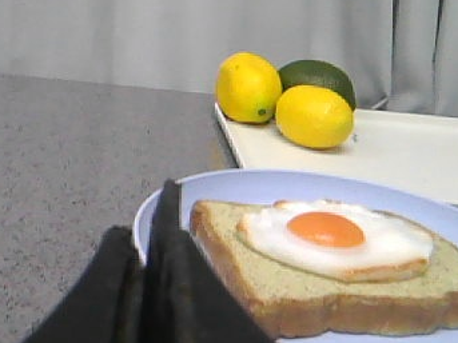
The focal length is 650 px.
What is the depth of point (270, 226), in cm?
35.8
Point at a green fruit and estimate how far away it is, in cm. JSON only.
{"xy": [301, 72], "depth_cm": 66.9}
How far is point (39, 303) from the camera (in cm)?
32.2
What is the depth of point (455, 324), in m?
0.33
